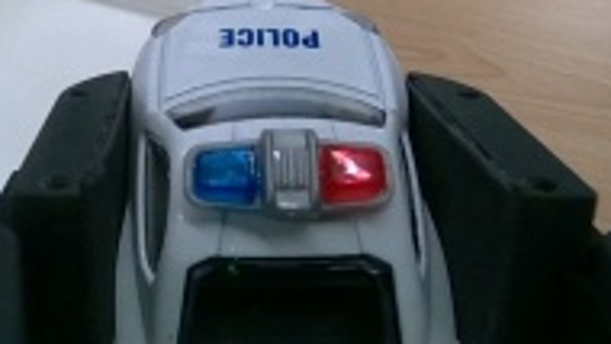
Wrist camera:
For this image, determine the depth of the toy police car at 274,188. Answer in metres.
0.078 metres.

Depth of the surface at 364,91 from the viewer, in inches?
3.6 inches.

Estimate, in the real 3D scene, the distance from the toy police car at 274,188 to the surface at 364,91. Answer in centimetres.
2.0 centimetres.

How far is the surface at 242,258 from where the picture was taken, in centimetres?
7.9 centimetres.

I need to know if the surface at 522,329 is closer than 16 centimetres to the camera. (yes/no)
Yes.

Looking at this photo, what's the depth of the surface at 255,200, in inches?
3.1 inches.

